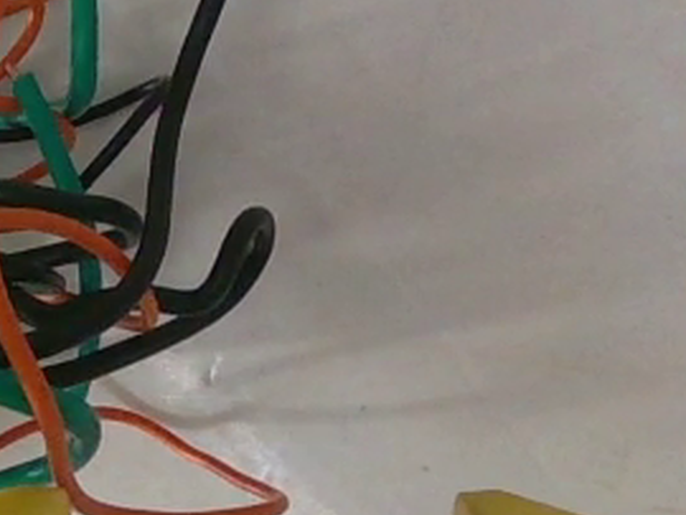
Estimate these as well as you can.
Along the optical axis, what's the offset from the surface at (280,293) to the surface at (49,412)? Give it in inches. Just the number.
-1.7
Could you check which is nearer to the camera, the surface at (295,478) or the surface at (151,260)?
surface at (151,260)
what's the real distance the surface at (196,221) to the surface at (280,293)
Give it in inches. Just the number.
0.6
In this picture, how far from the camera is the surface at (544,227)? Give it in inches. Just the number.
5.2
